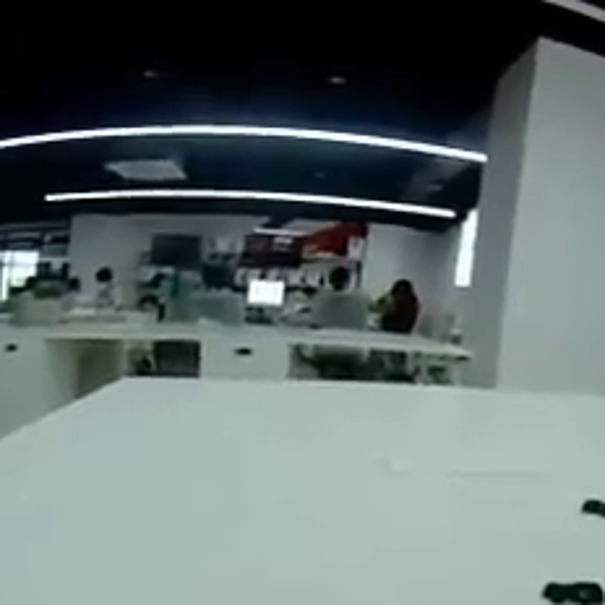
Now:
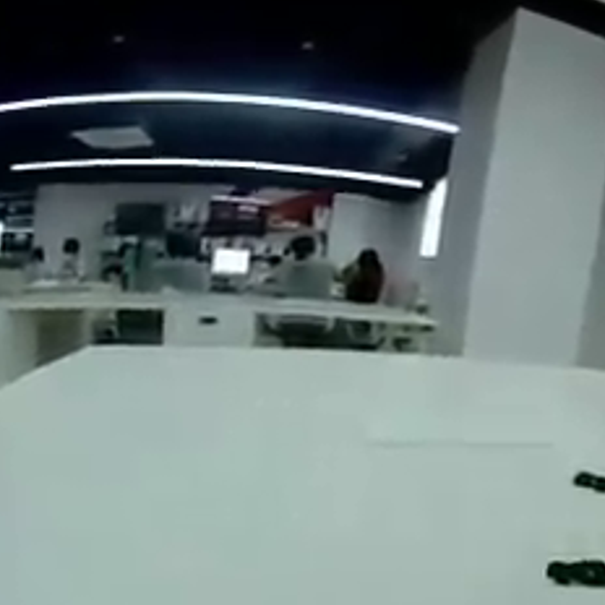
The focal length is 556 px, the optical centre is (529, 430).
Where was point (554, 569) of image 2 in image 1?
[550, 590]
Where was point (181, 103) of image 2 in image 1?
[212, 136]
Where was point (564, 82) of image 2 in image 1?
[588, 109]
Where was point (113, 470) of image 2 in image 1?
[152, 497]
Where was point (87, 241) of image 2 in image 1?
[122, 270]
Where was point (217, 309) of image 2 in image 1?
[253, 340]
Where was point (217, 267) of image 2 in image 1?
[252, 298]
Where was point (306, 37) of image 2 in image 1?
[334, 72]
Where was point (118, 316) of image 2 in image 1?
[155, 347]
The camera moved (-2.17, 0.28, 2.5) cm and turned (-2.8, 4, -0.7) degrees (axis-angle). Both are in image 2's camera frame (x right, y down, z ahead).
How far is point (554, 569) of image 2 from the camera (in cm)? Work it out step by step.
Same point in image 1: (550, 590)
Lens distortion: small
With the camera's turn undone = (550, 590) rotated by (2.8, -4, 0.7) degrees = (509, 561)
Shift in x = 509 − 554 = -45 px
Pixels from centre = 509 − 529 = -20 px
Depth = (focal length × move right − pixels from centre × move ahead) / shift = (556 × (-2.17) − (-20) × 2.5) / (-45) = (-1206.52 − (-50)) / (-45) = -1156.52 / (-45) = 25.7 cm
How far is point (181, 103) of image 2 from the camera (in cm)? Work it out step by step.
Same point in image 1: (212, 136)
Lens distortion: too large to triangulate
Estimated depth ≈ 348.6 cm
